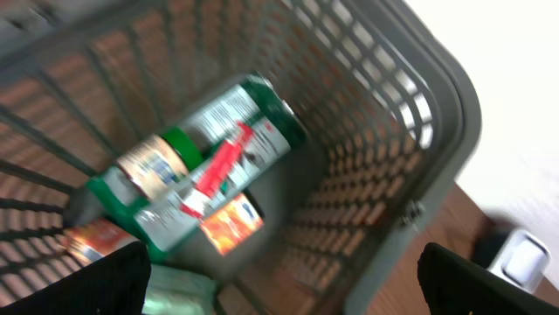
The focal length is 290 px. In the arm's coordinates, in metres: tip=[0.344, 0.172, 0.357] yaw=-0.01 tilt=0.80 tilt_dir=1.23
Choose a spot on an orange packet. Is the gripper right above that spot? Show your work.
Orange packet: pixel (236, 221)
Where the gripper would land: (205, 246)
Offset right in the picture: about 0.037 m
Offset up in the picture: about 0.033 m
Picture right, in the arm's axes = (cos(yaw), sin(yaw)) = (cos(-0.01), sin(-0.01)) = (1.000, -0.010)
Picture up, in the arm's axes = (-sin(yaw), cos(yaw)) = (0.010, 1.000)
Move = offset right * picture right + offset up * picture up = 0.037 * (1.000, -0.010) + 0.033 * (0.010, 1.000) = (0.037, 0.033) m
Target = tip + move = (0.344, 0.172) + (0.037, 0.033) = (0.381, 0.205) m
Length of the move = sqrt(0.037^2 + 0.033^2) = 0.050 m
Lined up (within 0.02 m)? 0.050 >= 0.02, so no
